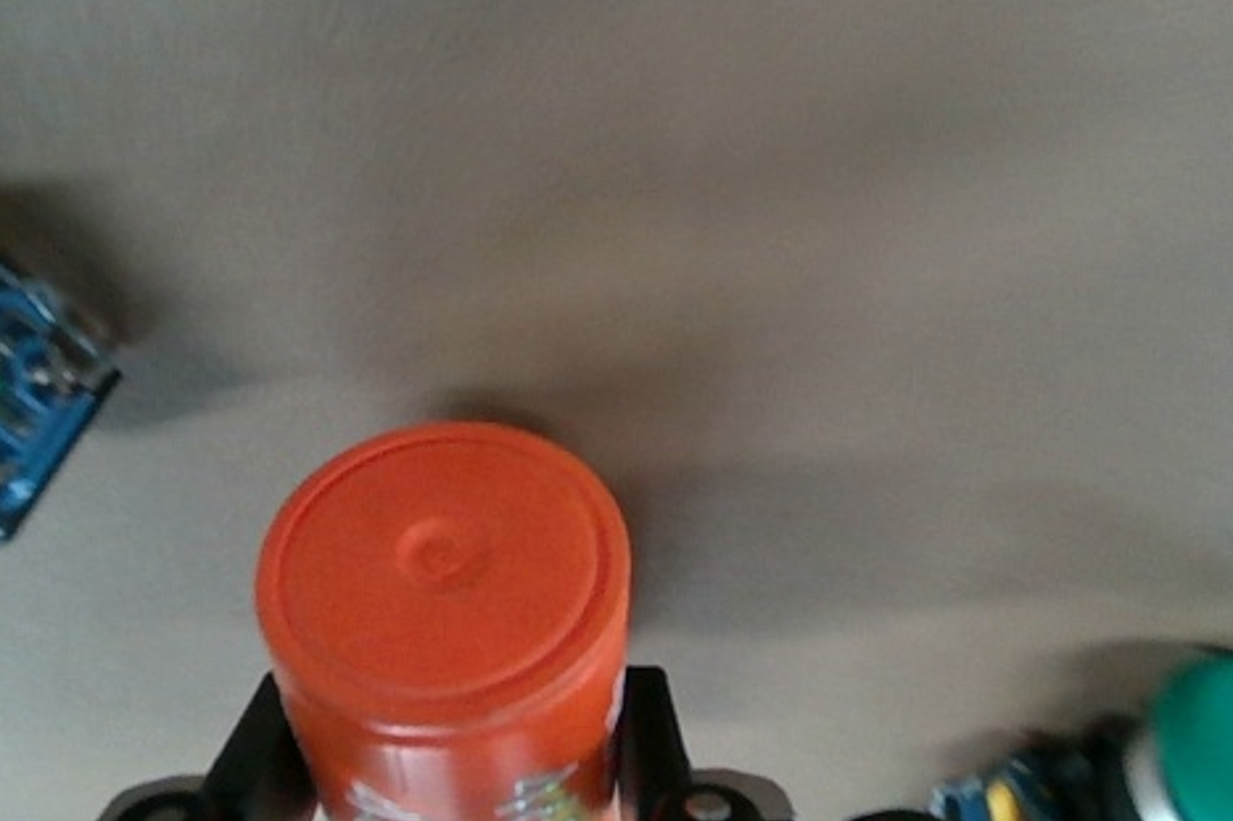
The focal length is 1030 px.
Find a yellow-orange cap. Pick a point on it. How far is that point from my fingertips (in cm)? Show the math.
Where the fingertips would meet: at (466, 723), depth ~ 16.4 cm
Yellow-orange cap: at (444, 574), depth ~ 12.1 cm
Forward = object depth - fingertip depth = 12.1 - 16.4 = -4.3 cm
Right of the fingertips ~ 0.0 cm
Down from the fingertips ~ -3.4 cm
Total distance = sqrt(forward**2 + right**2 + down**2) = sqrt((-4.3)**2 + 0.0**2 + (-3.4)**2) = 5.5 cm
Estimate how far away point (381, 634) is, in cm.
11.7
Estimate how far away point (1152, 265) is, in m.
0.116
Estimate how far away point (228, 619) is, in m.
0.191
